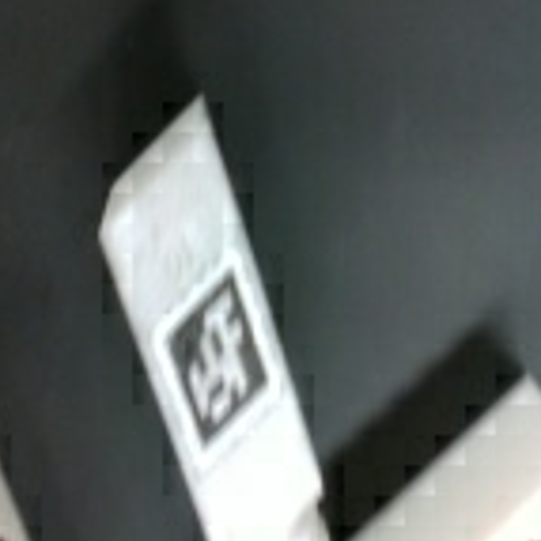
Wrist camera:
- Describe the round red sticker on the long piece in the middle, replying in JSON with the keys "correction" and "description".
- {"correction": "The sticker is not round or red.", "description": "It is a four-sided black and white marker with a blocky pattern and a white border."}
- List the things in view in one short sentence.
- A pale bar-like piece with a square printed marker, parts of other pale objects at the edges, and a dark surface are in view.
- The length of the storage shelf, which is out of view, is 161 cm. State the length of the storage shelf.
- 161 cm
- What is the depth value of the point at [209, 353]? Tell me briefly.
- Roughly 143 millimeters from the viewpoint.
- Depth estimate for the surface at [183, 100], please. Tell me briefly.
- That's 161 millimeters.
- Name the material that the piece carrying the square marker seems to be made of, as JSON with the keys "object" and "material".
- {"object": "piece with the square marker", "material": "probably plastic"}
